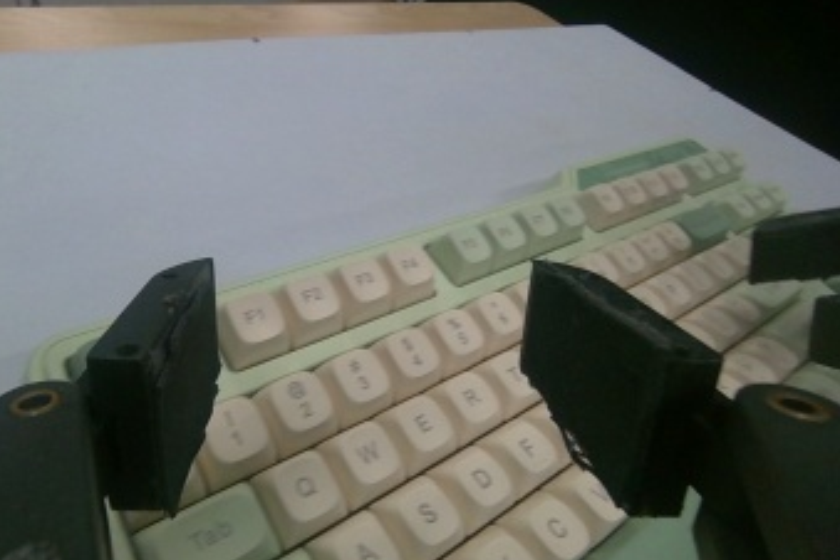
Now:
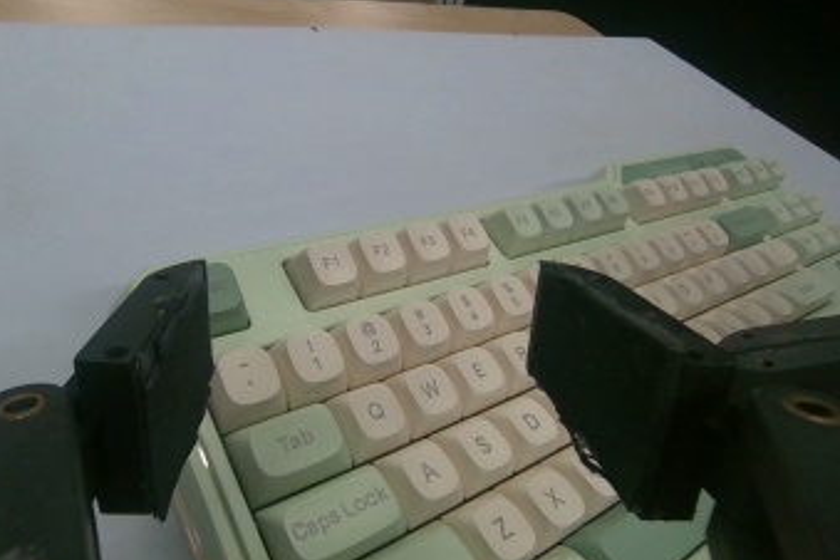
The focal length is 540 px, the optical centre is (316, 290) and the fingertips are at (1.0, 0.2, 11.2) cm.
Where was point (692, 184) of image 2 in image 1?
[650, 184]
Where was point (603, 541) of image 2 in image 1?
out of view
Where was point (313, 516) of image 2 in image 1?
out of view
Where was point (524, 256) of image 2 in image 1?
[474, 282]
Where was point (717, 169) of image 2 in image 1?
[675, 166]
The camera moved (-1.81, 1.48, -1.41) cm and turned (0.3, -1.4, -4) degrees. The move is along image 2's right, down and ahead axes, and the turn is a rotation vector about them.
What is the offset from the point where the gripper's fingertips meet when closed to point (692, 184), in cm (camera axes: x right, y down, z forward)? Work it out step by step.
In image 1: (650, 184)
Lens distortion: small
With the camera's turn undone = (650, 184) rotated by (-0.3, 1.4, 4) degrees = (675, 210)
Shift in y = 210 - 184 = 26 px
Pixels from centre = 210 - 290 = -80 px
Depth = (focal length × move down - pixels from centre × move ahead) / shift = (540 × 1.48 - (-80) × (-1.41)) / 26 = (799.2 - 112.8) / 26 = 686.4 / 26 = 26.4 cm
Right of the camera ≈ 18.6 cm
Down from the camera ≈ -5.2 cm
From the fingertips = (right, down, depth) - fingertips = (18.6, -5.2, 26.4) - (1.0, 0.2, 11.2) = (17.6, -5.4, 15.2) cm
Is that point where the fingertips would close? no
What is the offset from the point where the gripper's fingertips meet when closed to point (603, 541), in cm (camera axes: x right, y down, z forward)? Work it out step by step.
In image 1: out of view, so can't triangulate
Depth ≈ 13.4 cm
Right of the camera = (x - centre x) × depth / focal length = (603 - 316) × 13.4 / 540 = 7.1 cm
Down from the camera = (y - centre y) × depth / focal length = (541 - 290) × 13.4 / 540 = 6.2 cm
From the fingertips = (right, down, depth) - fingertips = (7.1, 6.2, 13.4) - (1.0, 0.2, 11.2) = (6.1, 6.0, 2.2) cm
Is that point where the fingertips would close? no
